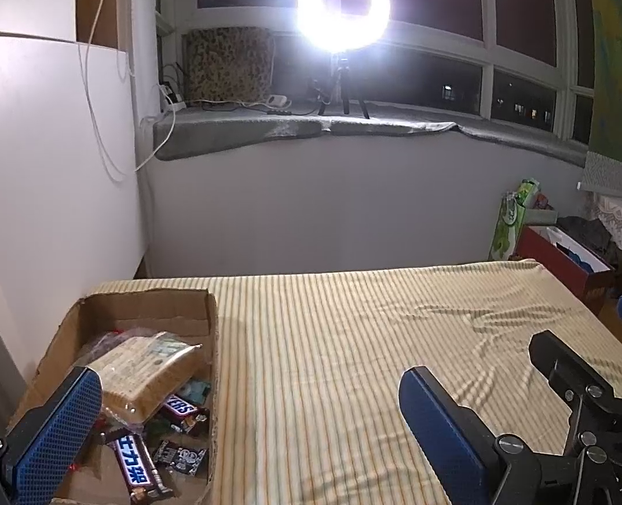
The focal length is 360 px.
### Of the two, the cardboard box located at [153, 307] and the spot at pixel [178, 348], which is closest to the camera?
spot at pixel [178, 348]

### Of the spot at pixel [490, 48] and the spot at pixel [278, 345], which has the smaller depth?
spot at pixel [278, 345]

### What's the z-distance of the spot at pixel [293, 479] from the camera? Give it in m. Roughly is fine. Digits only.
0.24

### Report the point-to-point distance between the spot at pixel [307, 405] and the cardboard box located at [153, 307]. Give it in m. Roughly is fine. Digits only.
0.20

### Can you estimate how far the spot at pixel [242, 191] is from the spot at pixel [293, 479]? Give it in m. Roughly is fine. Digits only.
0.73

